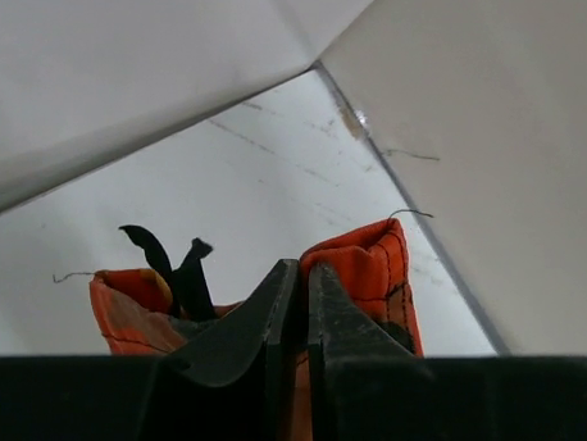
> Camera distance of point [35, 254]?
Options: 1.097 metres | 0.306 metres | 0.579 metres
0.306 metres
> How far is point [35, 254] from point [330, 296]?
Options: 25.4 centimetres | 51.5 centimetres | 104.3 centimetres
25.4 centimetres
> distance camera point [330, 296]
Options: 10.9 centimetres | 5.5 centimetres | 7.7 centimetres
10.9 centimetres
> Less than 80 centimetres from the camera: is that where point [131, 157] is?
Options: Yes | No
Yes
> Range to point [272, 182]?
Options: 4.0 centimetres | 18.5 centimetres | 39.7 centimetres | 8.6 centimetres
39.7 centimetres
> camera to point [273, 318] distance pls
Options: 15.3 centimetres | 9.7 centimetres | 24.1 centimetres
9.7 centimetres
